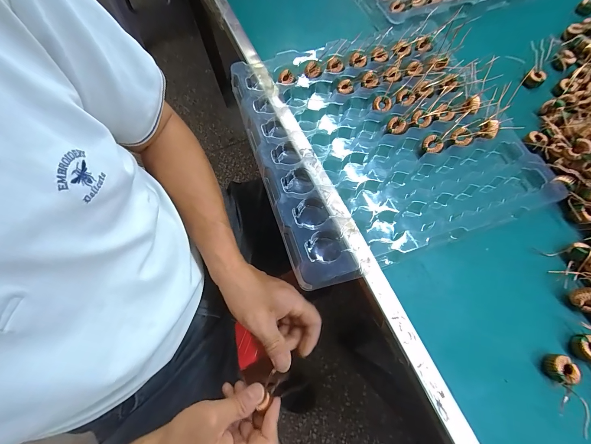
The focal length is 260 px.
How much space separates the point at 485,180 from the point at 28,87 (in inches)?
15.48

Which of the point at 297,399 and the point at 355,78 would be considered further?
the point at 297,399

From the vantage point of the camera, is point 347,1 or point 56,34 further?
point 347,1

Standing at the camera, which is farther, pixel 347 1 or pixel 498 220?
pixel 347 1

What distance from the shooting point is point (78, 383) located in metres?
0.211

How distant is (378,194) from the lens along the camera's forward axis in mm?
281

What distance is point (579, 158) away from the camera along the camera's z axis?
0.869 ft

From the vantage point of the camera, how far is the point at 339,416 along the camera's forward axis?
806mm

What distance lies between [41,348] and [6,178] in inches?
4.74

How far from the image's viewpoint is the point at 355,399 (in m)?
0.820

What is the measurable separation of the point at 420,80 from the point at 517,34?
0.275 meters

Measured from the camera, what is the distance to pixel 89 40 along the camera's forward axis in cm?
21.1

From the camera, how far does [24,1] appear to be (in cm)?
16.1

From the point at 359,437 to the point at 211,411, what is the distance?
0.755 m

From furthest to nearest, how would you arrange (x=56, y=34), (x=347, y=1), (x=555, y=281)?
1. (x=347, y=1)
2. (x=555, y=281)
3. (x=56, y=34)

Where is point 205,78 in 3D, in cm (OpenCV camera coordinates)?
(-45.7, -72.6, 131.5)

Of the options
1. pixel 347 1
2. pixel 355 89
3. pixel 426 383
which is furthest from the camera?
pixel 347 1

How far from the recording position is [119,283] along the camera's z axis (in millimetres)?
243

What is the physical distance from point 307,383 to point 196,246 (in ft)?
2.380

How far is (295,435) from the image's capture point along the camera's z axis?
2.601 feet

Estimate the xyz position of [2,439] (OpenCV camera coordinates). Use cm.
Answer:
(-20.1, 15.0, 17.9)

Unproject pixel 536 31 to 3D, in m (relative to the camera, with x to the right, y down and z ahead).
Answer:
(0.398, -0.315, 0.430)

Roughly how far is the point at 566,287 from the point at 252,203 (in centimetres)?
43.6
